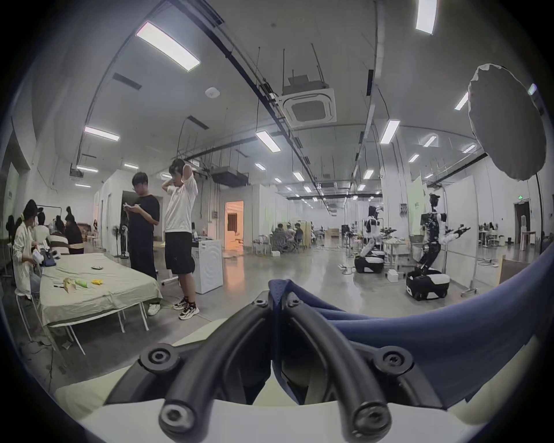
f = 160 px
<question>Checking: how far is the surface at x=342, y=213 from the surface at x=254, y=286?</question>
<answer>6.11 meters</answer>
<question>How much distance separates the camera from the surface at x=344, y=113?</question>
<answer>4.91 meters</answer>
<question>Estimate the camera's range to the surface at x=373, y=287.</question>
<answer>2.48 meters</answer>
<question>The surface at x=342, y=213 or the surface at x=156, y=116, farther from camera?</question>
<answer>the surface at x=342, y=213</answer>
<question>Need the farther of the surface at x=230, y=109 and the surface at x=254, y=286 from the camera.</question>
<answer>the surface at x=230, y=109</answer>
<question>What's the depth to the surface at x=250, y=259?</question>
<answer>5.64 meters</answer>
<question>From the surface at x=230, y=109, how far is the surface at x=344, y=113?</question>
<answer>4.17 meters</answer>
<question>How far is the surface at x=156, y=116 to the surface at x=250, y=259?</question>
<answer>6.84 meters</answer>
